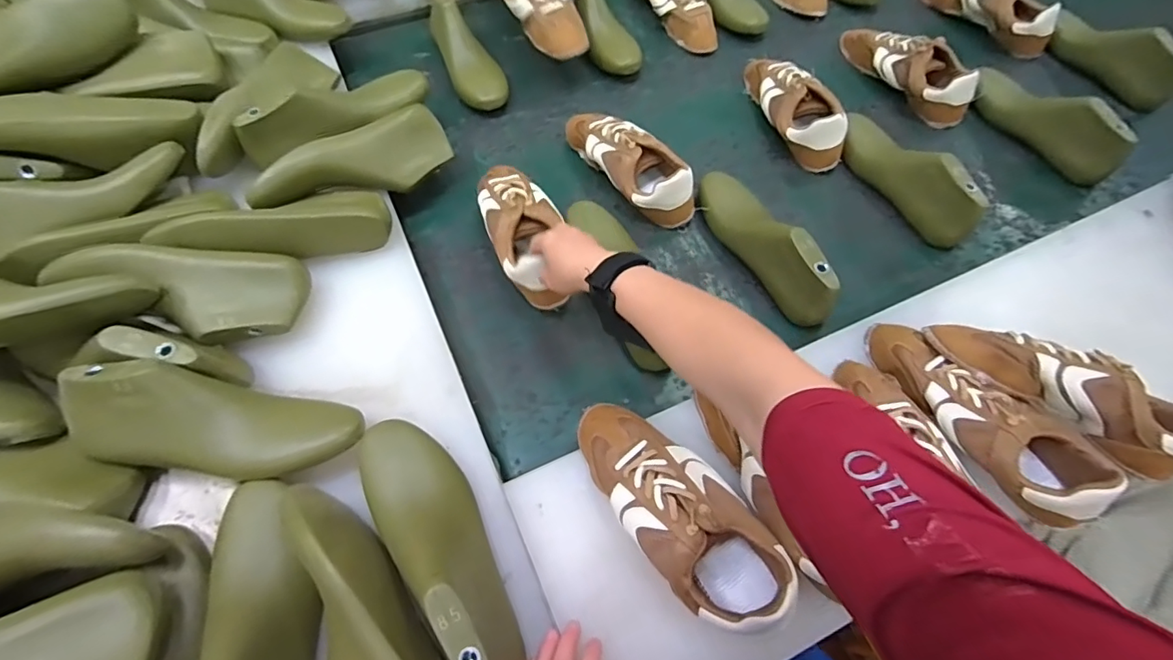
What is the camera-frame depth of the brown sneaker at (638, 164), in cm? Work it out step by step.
Edges: (572, 116), (690, 221)
Physical size across the line of sight ~ 22.5 cm
Size in the image = sqrt((690 - 572)**2 + (221 - 116)**2) = 158 px
Focal length ~ 510 px
Depth = focal length * physical size / size in the image = 510 * 22.5 / 158 = 72.6 cm
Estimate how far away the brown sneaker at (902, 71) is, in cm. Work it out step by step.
Edges: (844, 31), (960, 121)
Physical size across the line of sight ~ 24.3 cm
Size in the image = sqrt((960 - 844)**2 + (121 - 31)**2) = 147 px
Depth = focal length * physical size / size in the image = 510 * 24.3 / 147 = 84.3 cm
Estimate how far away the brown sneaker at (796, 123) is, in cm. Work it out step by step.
Edges: (753, 59), (833, 169)
Physical size across the line of sight ~ 20.9 cm
Size in the image = sqrt((833 - 753)**2 + (169 - 59)**2) = 136 px
Depth = focal length * physical size / size in the image = 510 * 20.9 / 136 = 78.4 cm
